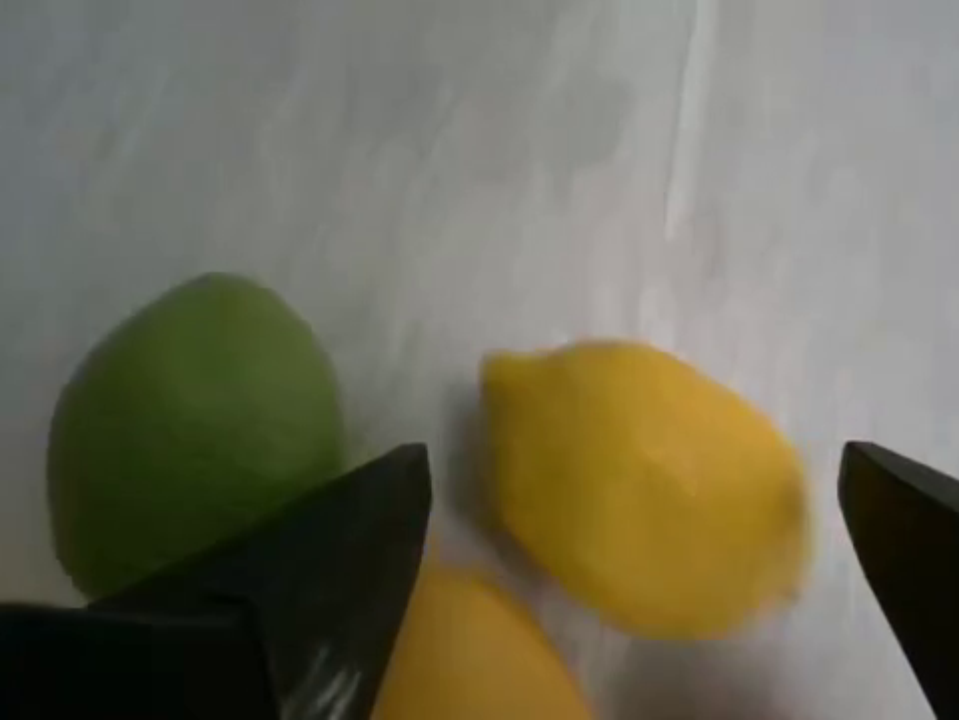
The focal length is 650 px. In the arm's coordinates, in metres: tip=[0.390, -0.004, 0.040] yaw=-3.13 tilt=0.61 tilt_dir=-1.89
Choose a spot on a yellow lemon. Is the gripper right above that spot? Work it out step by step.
Yellow lemon: pixel (638, 491)
Spot straight below the gripper: (631, 473)
Error right in the image ≈ 0.001 m
Error up in the image ≈ -0.003 m
Image right, in the arm's axes = (cos(yaw), sin(yaw)) = (cos(-3.13), sin(-3.13)) = (-1.000, -0.012)
Image up, in the arm's axes = (-sin(yaw), cos(yaw)) = (0.012, -1.000)
Move = error right × image right + error up × image up = 0.001 × (-1.000, -0.012) + (-0.003) × (0.012, -1.000) = (-0.001, 0.003) m
New position = tip + move = (0.390, -0.004) + (-0.001, 0.003) = (0.389, -0.001) m
Distance to move = √((-0.001)² + 0.003²) = 0.003 m
Lined up (within 0.02 m)? 0.003 < 0.02, so yes
